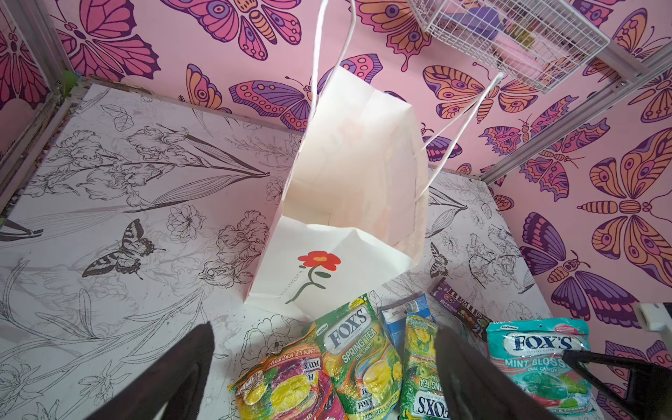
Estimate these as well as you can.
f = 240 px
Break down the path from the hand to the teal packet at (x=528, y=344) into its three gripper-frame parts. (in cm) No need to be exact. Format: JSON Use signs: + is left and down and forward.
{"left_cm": -30, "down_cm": 24, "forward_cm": 16}
